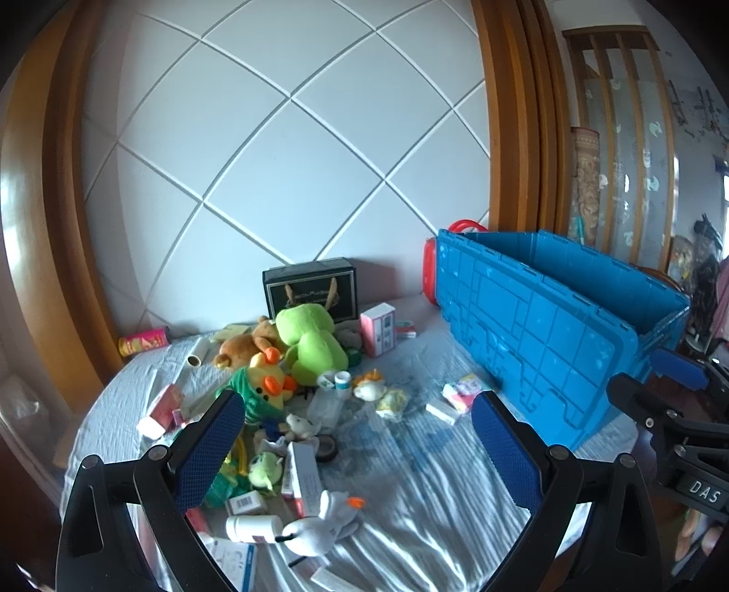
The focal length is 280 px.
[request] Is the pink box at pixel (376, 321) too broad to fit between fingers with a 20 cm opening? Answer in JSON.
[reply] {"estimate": false}
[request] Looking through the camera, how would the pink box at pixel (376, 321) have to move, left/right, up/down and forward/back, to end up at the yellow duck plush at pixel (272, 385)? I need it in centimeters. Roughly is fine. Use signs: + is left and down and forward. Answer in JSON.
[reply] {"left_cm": 21, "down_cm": 12, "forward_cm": -18}
